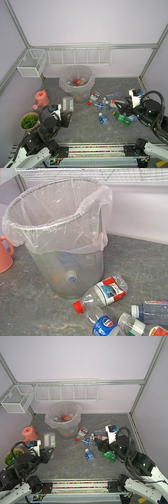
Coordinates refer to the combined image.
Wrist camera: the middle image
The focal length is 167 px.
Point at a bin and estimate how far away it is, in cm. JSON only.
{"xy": [79, 273], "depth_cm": 47.4}
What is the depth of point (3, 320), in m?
0.556
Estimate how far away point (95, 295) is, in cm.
49.8
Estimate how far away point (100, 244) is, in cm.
44.8
